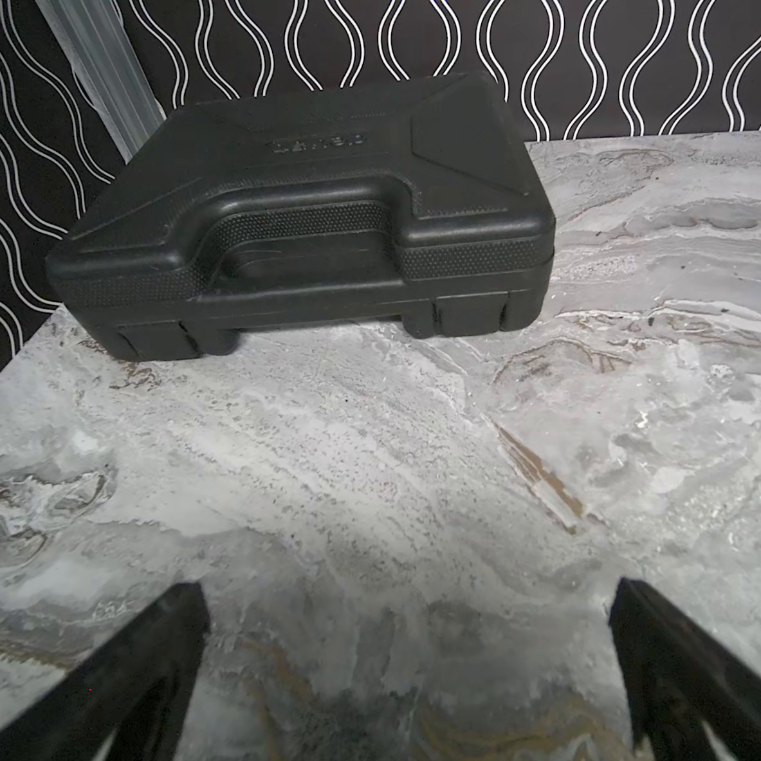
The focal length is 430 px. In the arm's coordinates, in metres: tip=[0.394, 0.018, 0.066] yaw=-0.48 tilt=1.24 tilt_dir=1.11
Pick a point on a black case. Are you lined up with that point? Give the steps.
Black case: at (350, 202)
Where the gripper would land if lowered vertically: (425, 670)
Gap right in the picture ≈ -0.028 m
Gap up in the picture ≈ 0.169 m
Picture right, in the arm's axes = (cos(yaw), sin(yaw)) = (cos(-0.48), sin(-0.48)) = (0.887, -0.462)
Picture up, in the arm's axes = (-sin(yaw), cos(yaw)) = (0.462, 0.887)
Move = gap right × picture right + gap up × picture up = -0.028 × (0.887, -0.462) + 0.169 × (0.462, 0.887) = (0.053, 0.163) m
Target = tip + move = (0.394, 0.018) + (0.053, 0.163) = (0.447, 0.181) m
Distance to move = √(0.053² + 0.163²) = 0.171 m
Lined up (within 0.02 m)? 0.171 ≥ 0.02, so no
